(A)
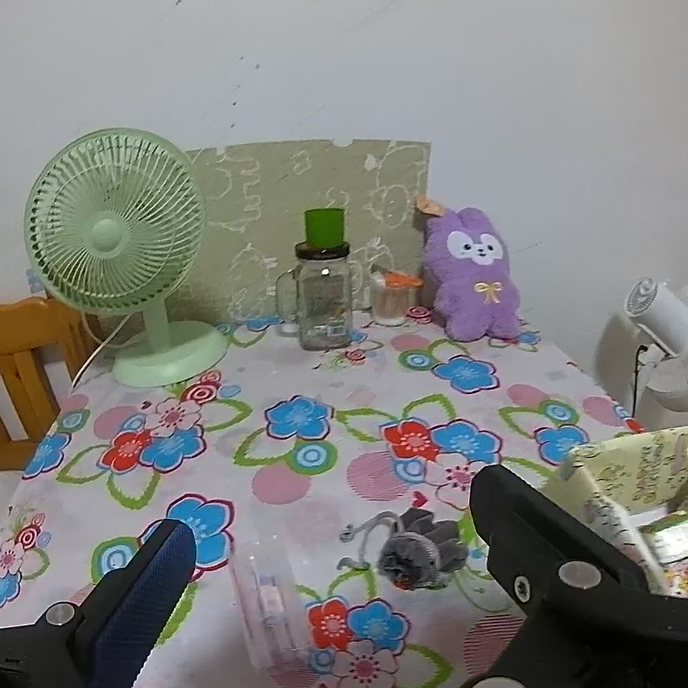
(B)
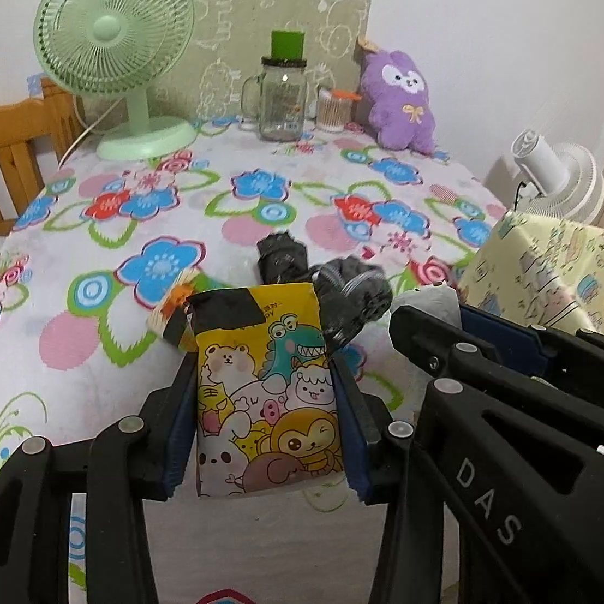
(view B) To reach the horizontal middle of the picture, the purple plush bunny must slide left.
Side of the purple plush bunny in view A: right.
